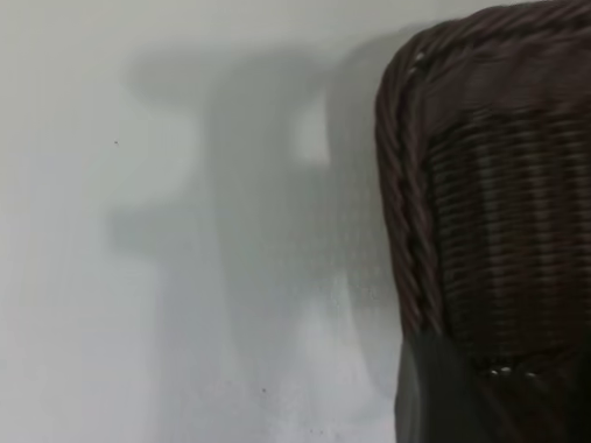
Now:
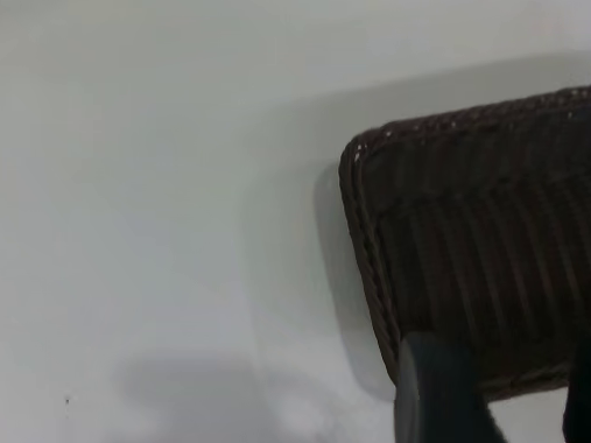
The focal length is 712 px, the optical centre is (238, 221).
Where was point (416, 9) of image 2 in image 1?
out of view
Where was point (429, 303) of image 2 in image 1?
[490, 276]
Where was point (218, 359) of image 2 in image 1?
[173, 335]
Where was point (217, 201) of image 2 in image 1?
[172, 94]
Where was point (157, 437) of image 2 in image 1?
[88, 437]
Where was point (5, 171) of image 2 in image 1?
out of view
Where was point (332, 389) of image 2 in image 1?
[334, 380]
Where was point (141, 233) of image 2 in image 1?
[55, 144]
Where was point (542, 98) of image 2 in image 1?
out of view
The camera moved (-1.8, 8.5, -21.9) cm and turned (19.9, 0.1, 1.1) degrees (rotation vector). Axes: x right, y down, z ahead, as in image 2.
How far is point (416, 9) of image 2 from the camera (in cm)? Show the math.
In image 1: out of view, so can't triangulate
Depth by eye ≈ 64.5 cm
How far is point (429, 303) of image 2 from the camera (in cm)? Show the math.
In image 1: (490, 276)
Lens distortion: small
Without the rotation = (490, 276) rotated by (-19.9, -0.1, -1.1) degrees = (516, 537)
Parallax in y = 537 − 303 = 234 px
Pixels from centre = 537 − 221 = 316 px
Depth = (focal length × move down − pixels from centre × move ahead) ÷ parallax = (712 × 8.5 − 316 × (-21.9)) ÷ 234 = (6052 − (-6920.4)) ÷ 234 = 12972.4 ÷ 234 = 55.4 cm
